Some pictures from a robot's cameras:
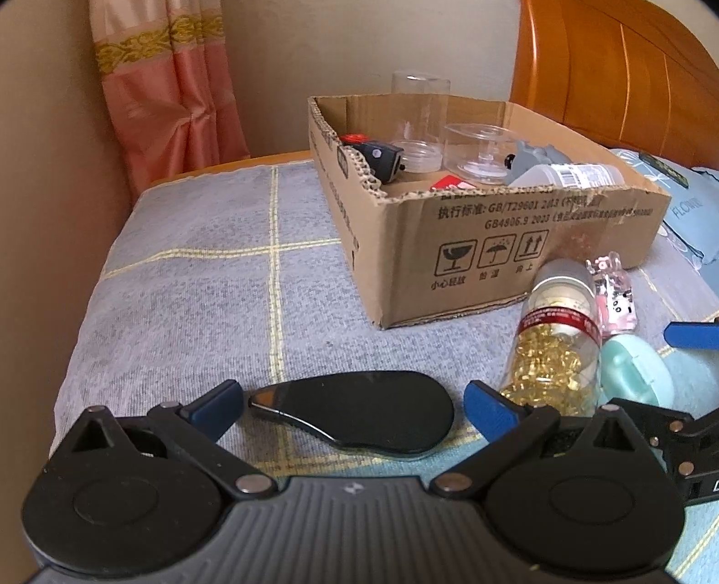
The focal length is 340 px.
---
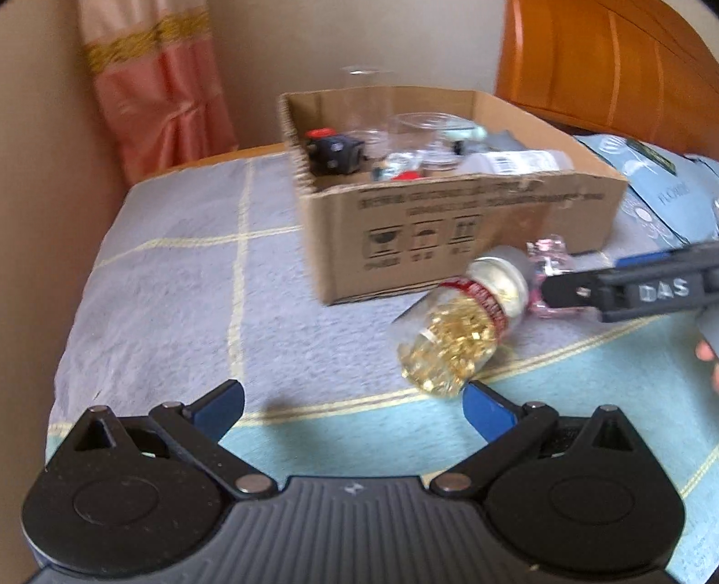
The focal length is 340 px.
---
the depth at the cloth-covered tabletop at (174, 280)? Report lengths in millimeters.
That's 214 mm.
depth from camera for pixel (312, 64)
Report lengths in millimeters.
721 mm from the camera.
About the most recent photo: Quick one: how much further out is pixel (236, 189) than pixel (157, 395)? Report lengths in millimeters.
142 mm farther.
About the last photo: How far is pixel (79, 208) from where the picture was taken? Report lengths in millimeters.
Around 417 mm.
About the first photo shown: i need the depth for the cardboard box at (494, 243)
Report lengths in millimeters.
About 154 mm from the camera.
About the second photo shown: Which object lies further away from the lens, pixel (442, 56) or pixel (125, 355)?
I'd go with pixel (442, 56).
